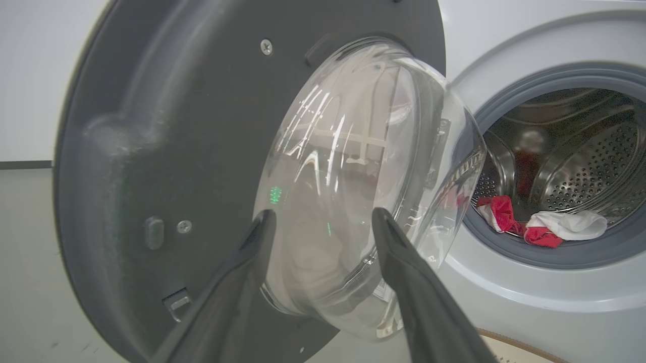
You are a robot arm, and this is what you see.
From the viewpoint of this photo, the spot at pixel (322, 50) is 0.14 m away.
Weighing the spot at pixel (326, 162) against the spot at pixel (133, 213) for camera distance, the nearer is the spot at pixel (133, 213).
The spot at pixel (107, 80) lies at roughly 0.09 m from the camera.
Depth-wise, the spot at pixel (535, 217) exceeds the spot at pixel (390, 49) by 0.29 m.
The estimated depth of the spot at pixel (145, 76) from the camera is 0.09 m.
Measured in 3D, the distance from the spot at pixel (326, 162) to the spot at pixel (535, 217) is 0.54 m.
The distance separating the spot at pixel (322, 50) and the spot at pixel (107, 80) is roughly 0.10 m.
